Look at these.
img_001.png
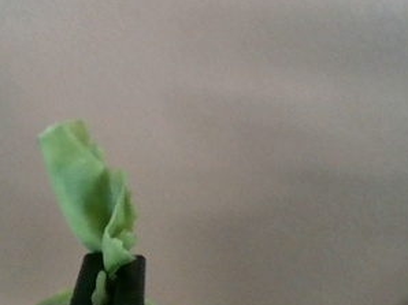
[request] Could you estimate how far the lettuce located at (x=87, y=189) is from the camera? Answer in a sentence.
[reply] I'd estimate 15.1 cm.
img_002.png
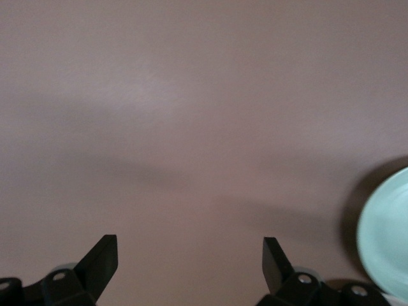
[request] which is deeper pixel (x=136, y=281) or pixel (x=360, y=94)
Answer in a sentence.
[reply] Pixel (x=136, y=281) is deeper.
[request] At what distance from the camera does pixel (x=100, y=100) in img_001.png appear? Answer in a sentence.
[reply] Its depth is about 27.2 cm.
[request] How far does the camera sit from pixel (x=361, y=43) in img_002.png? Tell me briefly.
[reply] About 31.5 cm.
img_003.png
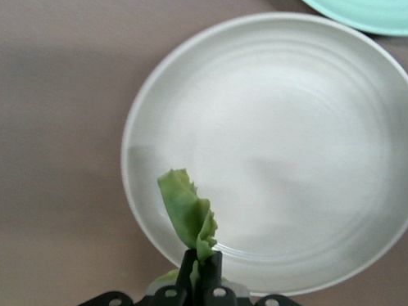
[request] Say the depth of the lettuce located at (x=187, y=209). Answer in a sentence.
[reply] That's 15.1 cm.
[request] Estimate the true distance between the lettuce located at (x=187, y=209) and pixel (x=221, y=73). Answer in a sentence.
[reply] My estimate is 9.4 cm.
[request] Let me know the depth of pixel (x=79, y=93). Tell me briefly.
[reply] About 22.6 cm from the camera.
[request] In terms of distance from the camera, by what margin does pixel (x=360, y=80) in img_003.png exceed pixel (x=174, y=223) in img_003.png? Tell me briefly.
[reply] Estimated 3.7 cm.
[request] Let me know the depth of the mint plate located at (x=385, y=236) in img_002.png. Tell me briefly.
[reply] Estimated at 33.0 cm.
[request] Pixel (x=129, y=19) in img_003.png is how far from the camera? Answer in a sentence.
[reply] That's 20.6 cm.
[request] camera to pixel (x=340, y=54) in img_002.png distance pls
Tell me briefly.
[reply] Close to 32.0 cm.
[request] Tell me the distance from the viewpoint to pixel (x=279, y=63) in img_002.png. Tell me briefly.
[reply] About 33.0 cm.
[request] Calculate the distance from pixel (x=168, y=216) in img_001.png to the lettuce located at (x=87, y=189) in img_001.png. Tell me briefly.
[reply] 14.7 cm
